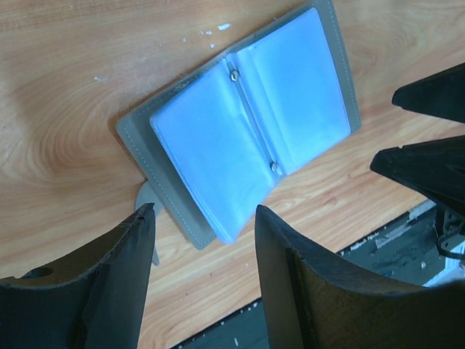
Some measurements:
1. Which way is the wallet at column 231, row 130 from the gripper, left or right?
Right.
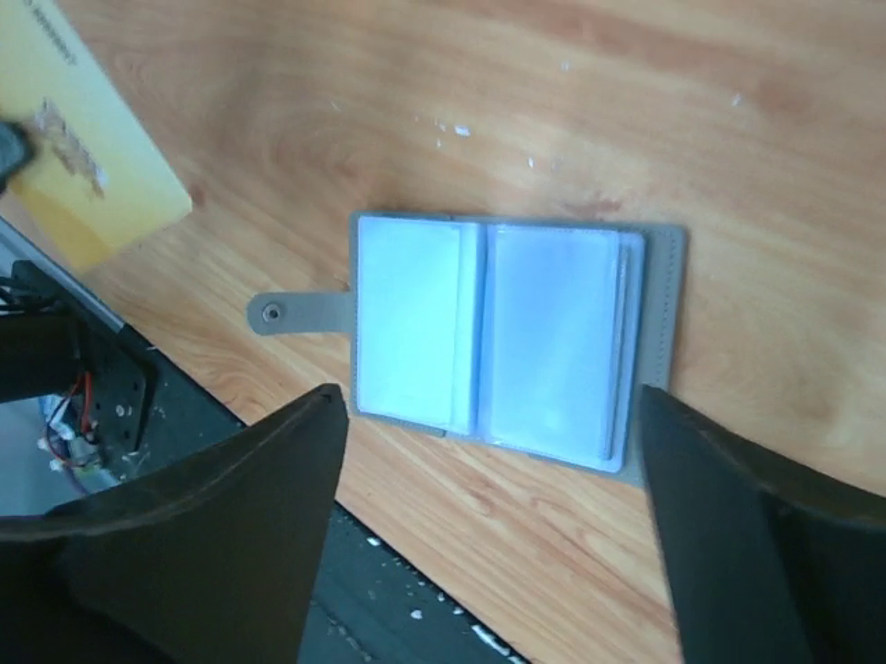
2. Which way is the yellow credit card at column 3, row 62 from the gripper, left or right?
Left.
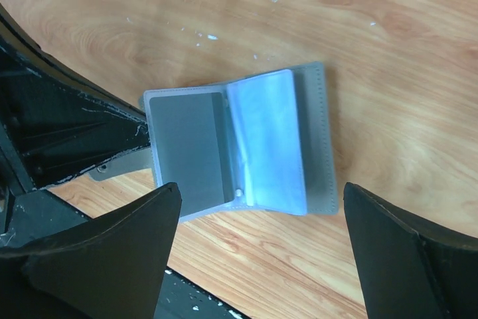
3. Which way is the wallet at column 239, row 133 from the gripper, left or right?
Left.
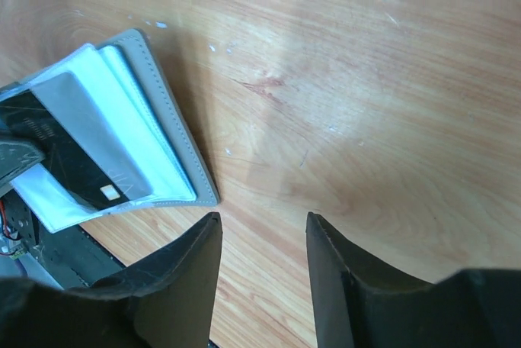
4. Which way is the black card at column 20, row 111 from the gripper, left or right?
Left.
